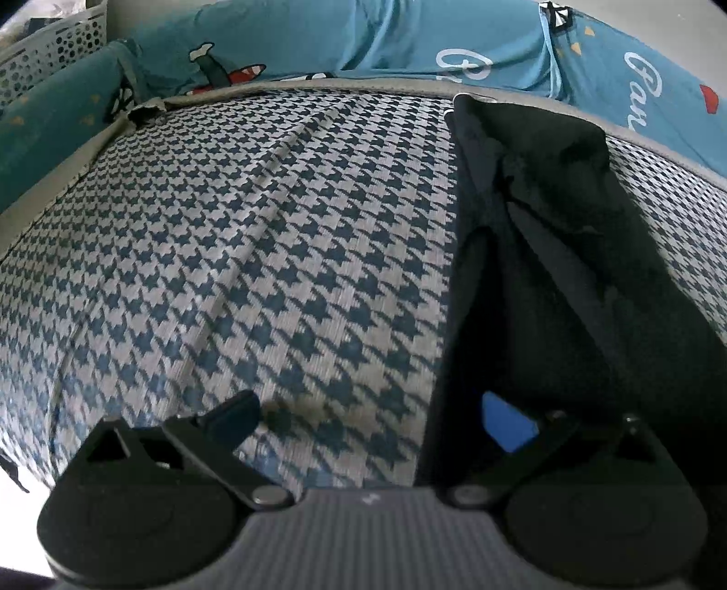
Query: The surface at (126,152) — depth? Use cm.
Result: It's about 33.6 cm away.
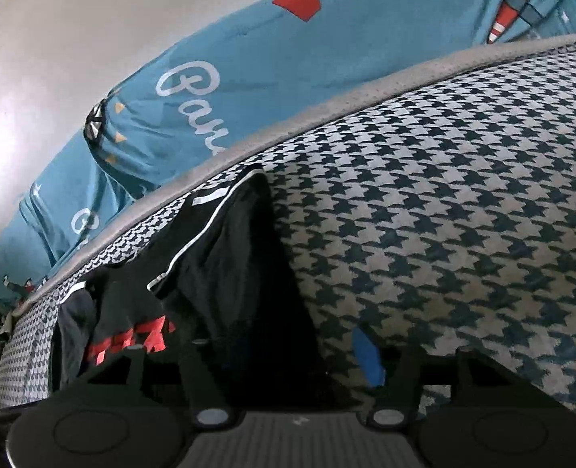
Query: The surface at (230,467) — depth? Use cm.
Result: It's about 4.0 cm away.
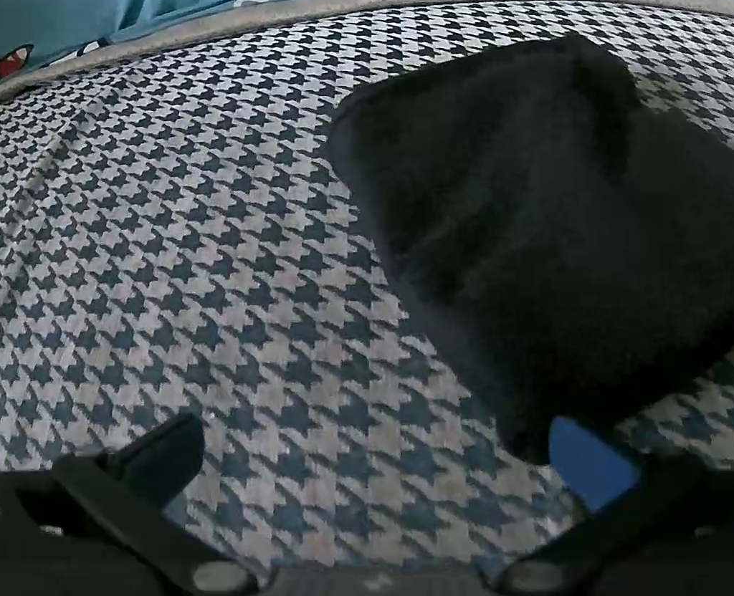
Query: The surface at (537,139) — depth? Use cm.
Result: It's about 25.2 cm away.
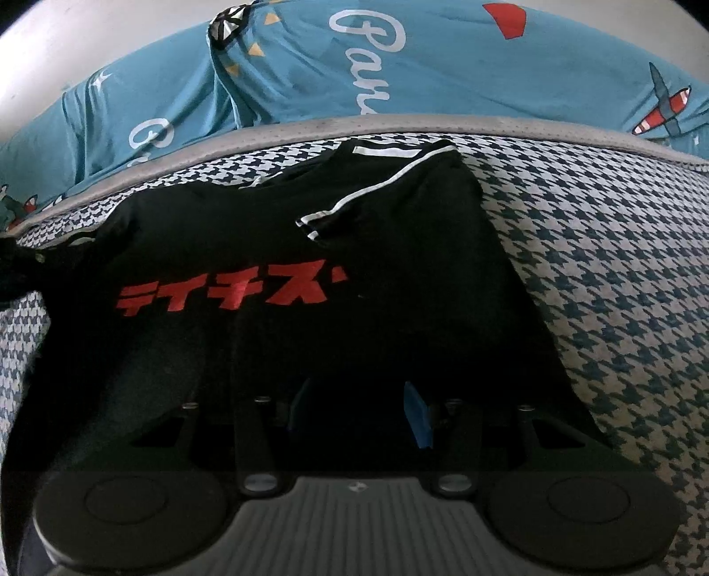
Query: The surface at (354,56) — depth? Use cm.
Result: It's about 28.9 cm away.
